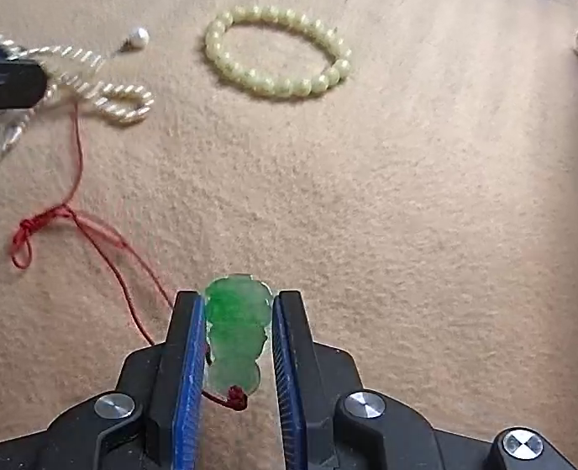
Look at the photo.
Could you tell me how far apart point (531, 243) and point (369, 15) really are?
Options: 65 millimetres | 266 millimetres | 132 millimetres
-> 132 millimetres
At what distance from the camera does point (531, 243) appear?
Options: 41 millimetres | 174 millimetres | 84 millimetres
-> 174 millimetres
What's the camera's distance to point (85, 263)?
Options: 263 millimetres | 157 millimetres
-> 157 millimetres
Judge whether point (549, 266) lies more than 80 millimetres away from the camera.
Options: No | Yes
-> Yes
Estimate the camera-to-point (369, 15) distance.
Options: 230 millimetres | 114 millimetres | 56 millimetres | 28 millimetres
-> 230 millimetres
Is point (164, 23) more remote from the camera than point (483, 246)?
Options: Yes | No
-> Yes
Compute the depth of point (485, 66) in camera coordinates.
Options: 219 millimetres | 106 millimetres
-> 219 millimetres
